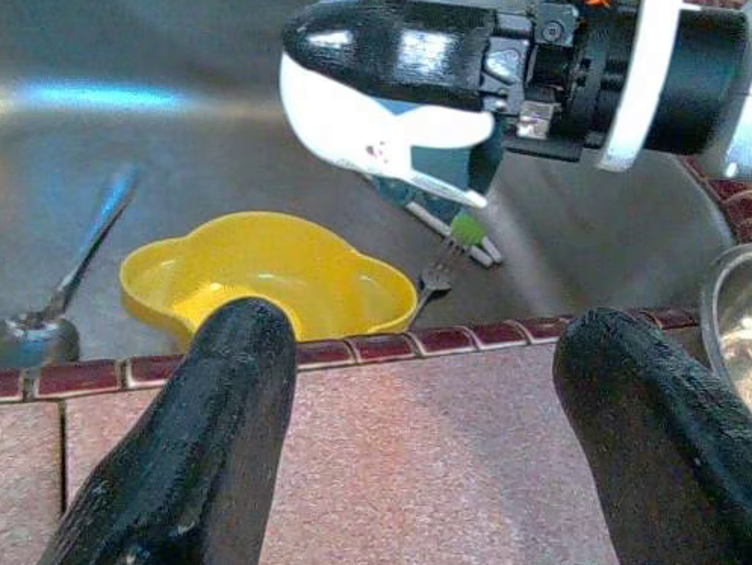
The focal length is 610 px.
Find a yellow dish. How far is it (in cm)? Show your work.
Position in the image: (267, 271)
Endpoints: (122, 285), (398, 269)
Apparent size = √((398 - 122)² + (285 - 269)²) = 276 px
Actual size ≈ 14.1 cm
Distance = focal length × actual size / apparent size = 610 × 14.1 / 276 = 31.2 cm
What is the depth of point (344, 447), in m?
0.151
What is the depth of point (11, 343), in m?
0.282
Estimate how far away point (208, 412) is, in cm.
7.0
